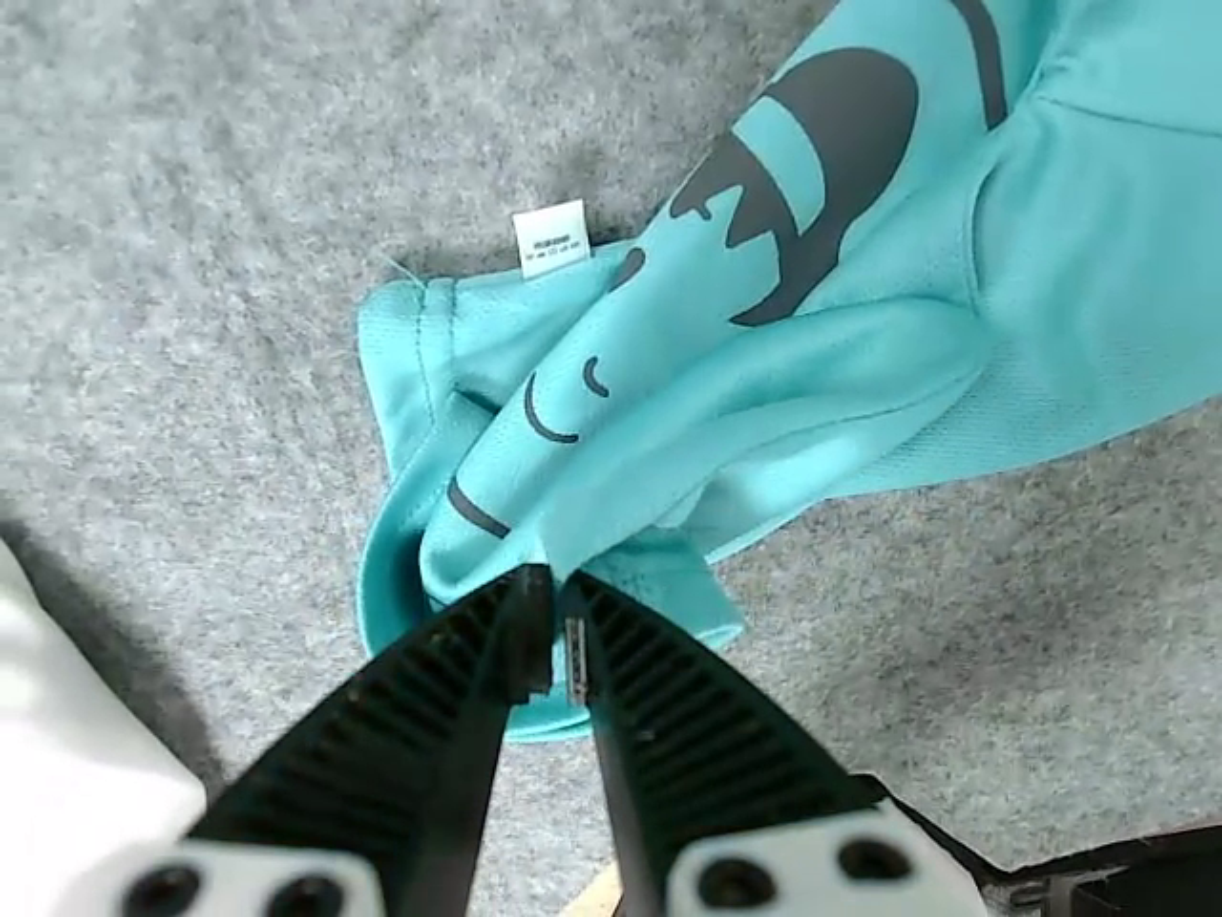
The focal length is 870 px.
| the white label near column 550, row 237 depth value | 18 centimetres. |
